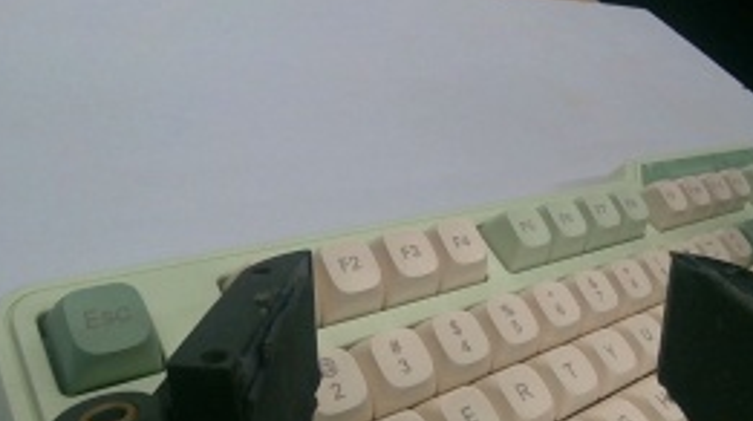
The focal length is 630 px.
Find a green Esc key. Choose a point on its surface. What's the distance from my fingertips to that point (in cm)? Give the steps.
Where the fingertips would meet: pixel (482, 299), depth ≈ 11.2 cm
Green Esc key: pixel (96, 327), depth ≈ 11.8 cm
Forward = object depth - fingertip depth = 11.8 - 11.2 = 0.6 cm
Right of the fingertips ≈ -7.3 cm
Down from the fingertips ≈ 0.5 cm
Total distance = √(forward² + right² + down²) = √(0.6² + (-7.3)² + 0.5²) = 7.3 cm
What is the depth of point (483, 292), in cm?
18.1
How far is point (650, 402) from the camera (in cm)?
17.3
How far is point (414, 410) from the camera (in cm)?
14.1
